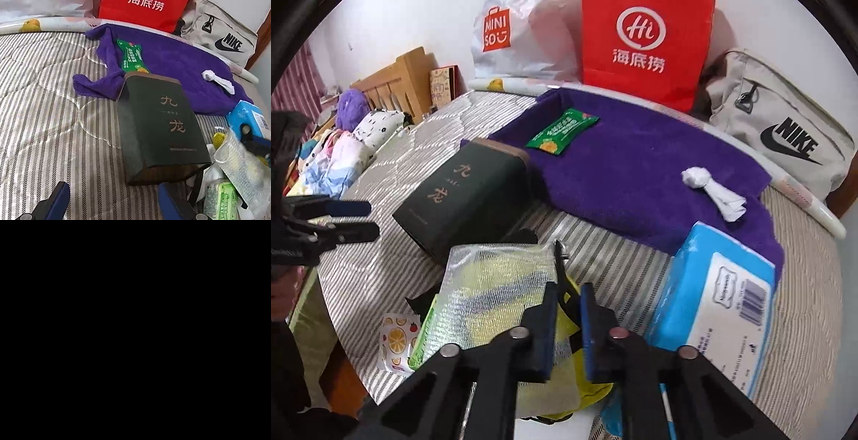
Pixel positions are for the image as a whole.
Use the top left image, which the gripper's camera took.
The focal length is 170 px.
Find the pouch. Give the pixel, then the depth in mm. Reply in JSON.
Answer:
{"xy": [244, 168], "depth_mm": 159}

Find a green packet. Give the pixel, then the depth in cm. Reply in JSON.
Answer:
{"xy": [221, 204], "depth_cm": 14.6}

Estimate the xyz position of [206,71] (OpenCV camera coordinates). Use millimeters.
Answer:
(170, -98, 371)

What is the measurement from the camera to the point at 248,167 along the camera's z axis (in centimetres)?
16.3

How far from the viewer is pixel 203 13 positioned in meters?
0.435

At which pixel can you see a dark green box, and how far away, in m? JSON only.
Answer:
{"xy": [160, 127], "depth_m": 0.154}

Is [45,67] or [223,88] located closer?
[45,67]

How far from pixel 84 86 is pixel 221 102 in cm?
23.8

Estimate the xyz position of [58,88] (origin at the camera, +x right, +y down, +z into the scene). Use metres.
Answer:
(-0.111, -0.035, 0.228)

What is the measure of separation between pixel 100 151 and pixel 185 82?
0.755ft

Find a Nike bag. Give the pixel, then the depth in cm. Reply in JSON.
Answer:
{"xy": [220, 32], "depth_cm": 45.0}

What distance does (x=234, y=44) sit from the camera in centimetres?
47.4

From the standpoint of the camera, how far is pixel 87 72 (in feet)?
0.876

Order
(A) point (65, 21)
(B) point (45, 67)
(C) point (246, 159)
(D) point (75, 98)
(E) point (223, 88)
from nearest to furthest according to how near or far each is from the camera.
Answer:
(C) point (246, 159)
(D) point (75, 98)
(B) point (45, 67)
(A) point (65, 21)
(E) point (223, 88)

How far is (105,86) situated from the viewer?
21.1cm

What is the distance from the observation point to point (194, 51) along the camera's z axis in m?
0.417

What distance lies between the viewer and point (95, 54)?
308 millimetres

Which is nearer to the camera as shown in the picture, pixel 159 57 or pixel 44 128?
pixel 44 128

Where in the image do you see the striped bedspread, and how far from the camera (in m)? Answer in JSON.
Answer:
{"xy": [7, 130], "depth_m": 0.162}

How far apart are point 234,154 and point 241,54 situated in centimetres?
50.5

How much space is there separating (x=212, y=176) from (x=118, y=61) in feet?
0.764

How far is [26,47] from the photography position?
269mm
